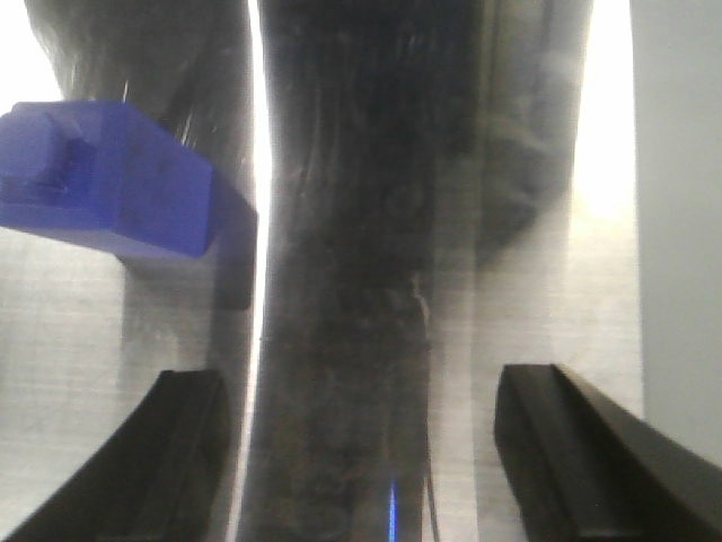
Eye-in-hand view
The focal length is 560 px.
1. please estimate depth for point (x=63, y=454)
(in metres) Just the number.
0.244
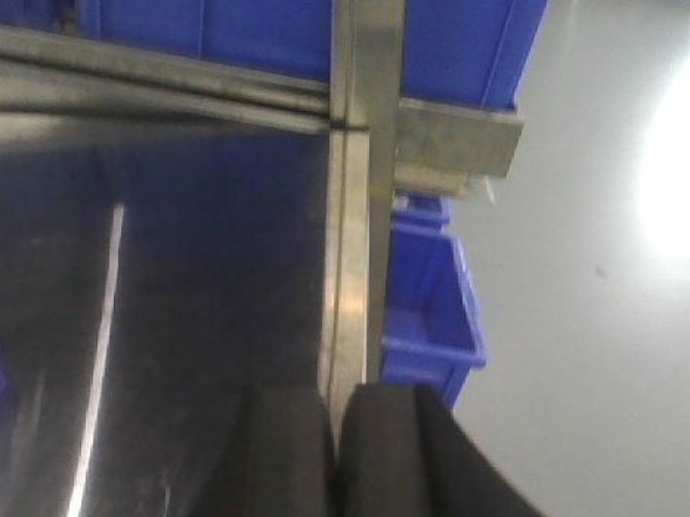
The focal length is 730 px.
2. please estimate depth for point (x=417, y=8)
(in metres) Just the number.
0.703
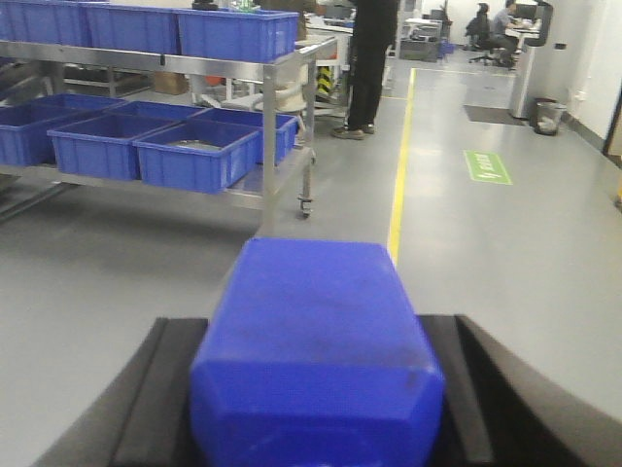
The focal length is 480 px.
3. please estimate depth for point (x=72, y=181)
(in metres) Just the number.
1.865
